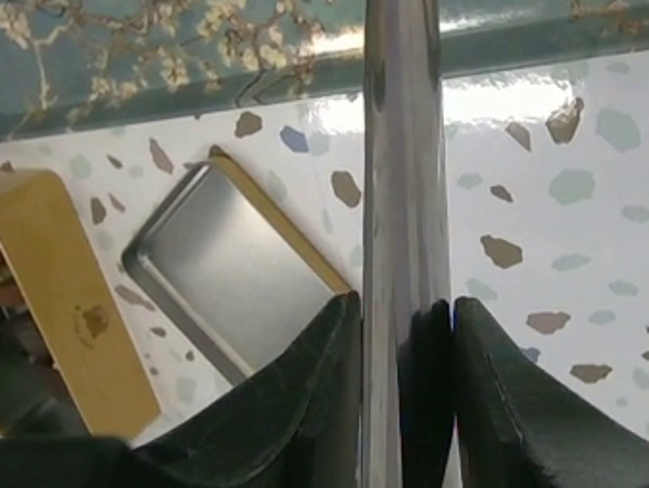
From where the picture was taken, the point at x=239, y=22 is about 33cm away.
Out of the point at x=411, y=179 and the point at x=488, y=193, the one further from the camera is the point at x=488, y=193.
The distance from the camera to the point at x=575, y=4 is 25cm.
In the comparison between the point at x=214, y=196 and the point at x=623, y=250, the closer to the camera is the point at x=623, y=250.
